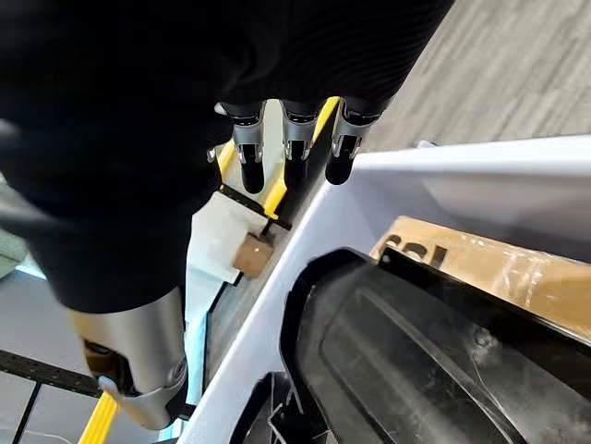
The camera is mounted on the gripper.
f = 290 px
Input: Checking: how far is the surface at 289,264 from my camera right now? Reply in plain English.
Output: Somewhere near 375 millimeters.
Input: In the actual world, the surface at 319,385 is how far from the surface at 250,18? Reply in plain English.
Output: Close to 224 millimeters.
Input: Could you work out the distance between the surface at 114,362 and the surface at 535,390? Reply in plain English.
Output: ~154 millimeters
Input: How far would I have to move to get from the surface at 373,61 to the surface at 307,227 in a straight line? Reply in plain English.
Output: They're about 290 millimeters apart.
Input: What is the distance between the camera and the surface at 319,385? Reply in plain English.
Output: It's roughly 216 millimeters from the lens.
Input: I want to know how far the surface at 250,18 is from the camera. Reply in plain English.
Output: About 49 millimeters.
